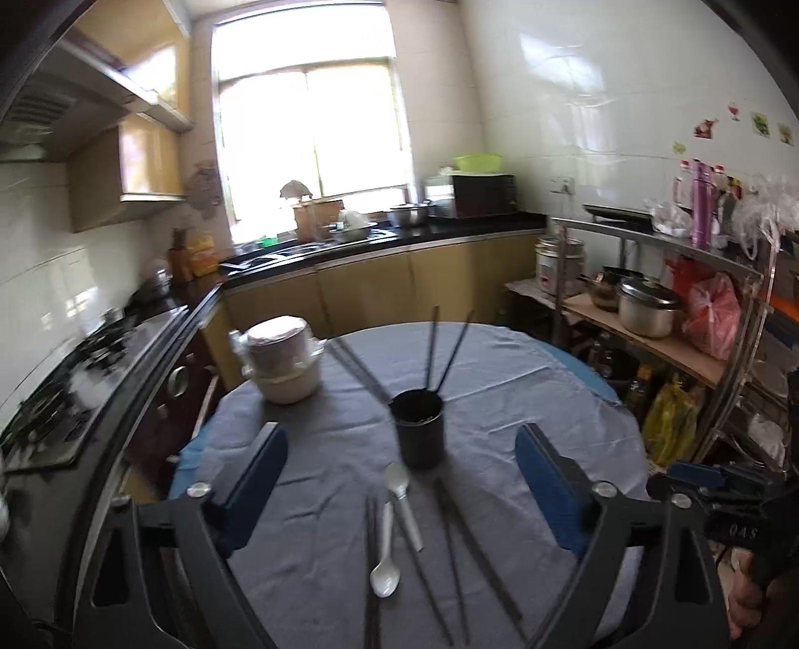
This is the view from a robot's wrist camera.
So how far is the black chopstick at pixel (414, 557) from the black cup at pixel (417, 411)? Answer in a sentence.
=> It's about 22.0 centimetres.
Not the length, the width: how wide is the black cup at pixel (417, 411)? Answer in a sentence.
=> It's about 6.5 centimetres across.
Work out how long the black cup at pixel (417, 411) is. Tell me briefly.
=> Around 12.2 centimetres long.
